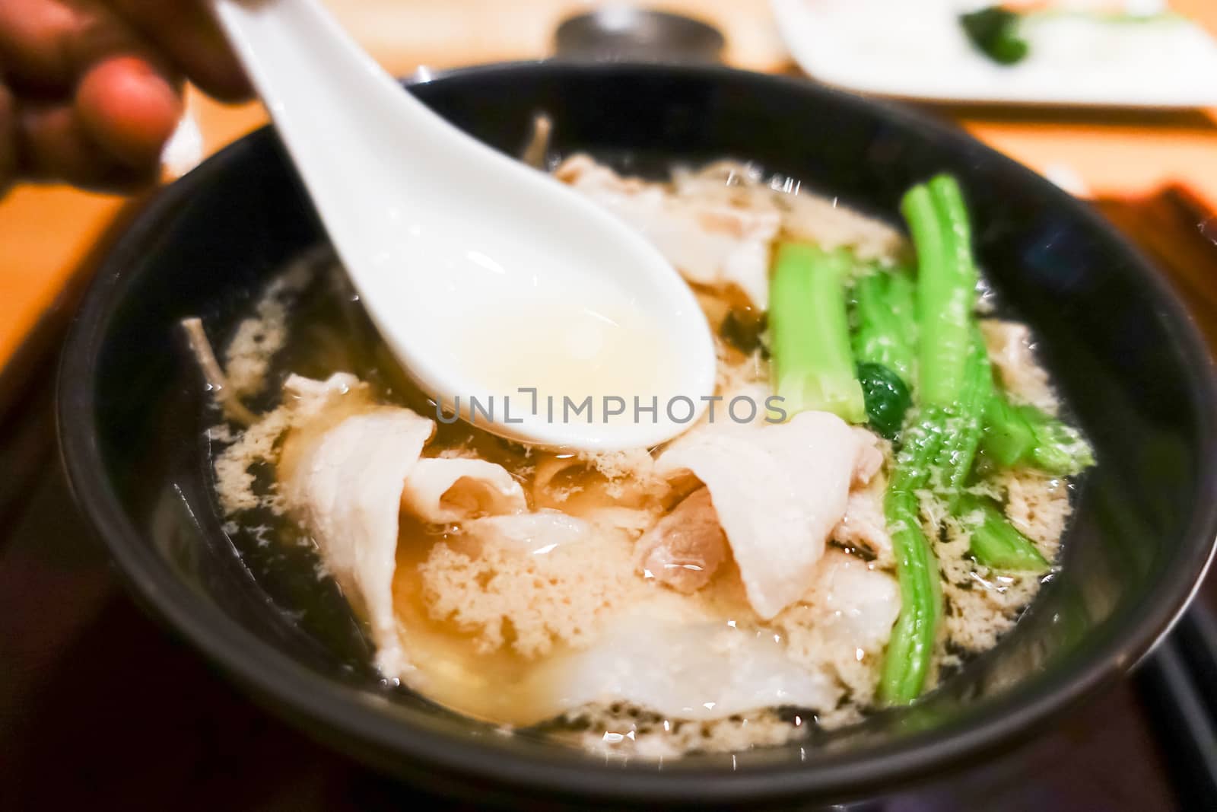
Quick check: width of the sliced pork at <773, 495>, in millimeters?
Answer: 33 millimetres
